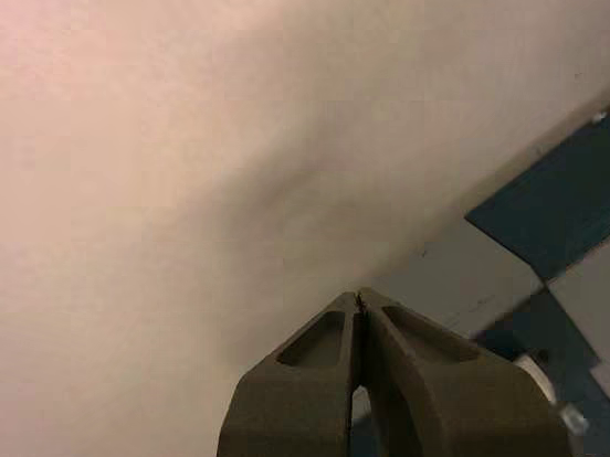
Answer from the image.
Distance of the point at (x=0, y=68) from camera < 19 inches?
Yes
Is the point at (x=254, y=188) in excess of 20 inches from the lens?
No
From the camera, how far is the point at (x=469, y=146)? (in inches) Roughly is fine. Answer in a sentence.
The distance between the lens and the point at (x=469, y=146) is 9 inches.
